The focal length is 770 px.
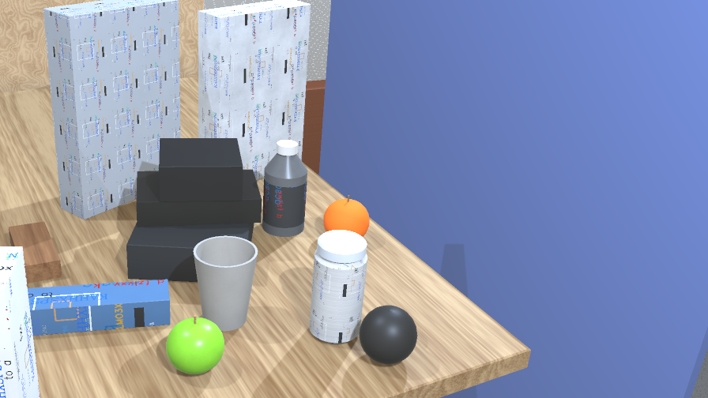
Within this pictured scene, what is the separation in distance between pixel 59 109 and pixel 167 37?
192mm

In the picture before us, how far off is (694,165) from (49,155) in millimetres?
1041

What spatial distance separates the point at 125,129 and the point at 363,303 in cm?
45.2

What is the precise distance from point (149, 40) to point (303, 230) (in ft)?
1.179

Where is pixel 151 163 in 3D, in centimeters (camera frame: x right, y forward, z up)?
(-31.9, 121.1, 5.5)

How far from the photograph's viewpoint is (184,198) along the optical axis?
1017 mm

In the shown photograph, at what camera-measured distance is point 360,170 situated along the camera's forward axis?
1929 millimetres

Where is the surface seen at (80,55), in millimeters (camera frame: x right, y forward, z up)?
(-370, 1039, 194)

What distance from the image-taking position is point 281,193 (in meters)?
1.108

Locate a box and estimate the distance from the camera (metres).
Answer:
[111, 96], 1.104 metres

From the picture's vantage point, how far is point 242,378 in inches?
33.13

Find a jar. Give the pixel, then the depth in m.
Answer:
(338, 286), 0.870 m

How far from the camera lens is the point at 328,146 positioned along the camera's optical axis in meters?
2.057

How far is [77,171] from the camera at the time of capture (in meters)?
1.104

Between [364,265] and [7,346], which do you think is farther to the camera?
[364,265]

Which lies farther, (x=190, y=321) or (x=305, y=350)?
(x=305, y=350)

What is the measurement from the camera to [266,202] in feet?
3.698

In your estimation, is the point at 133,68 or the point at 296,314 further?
the point at 133,68

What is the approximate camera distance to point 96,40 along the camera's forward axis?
3.452 ft
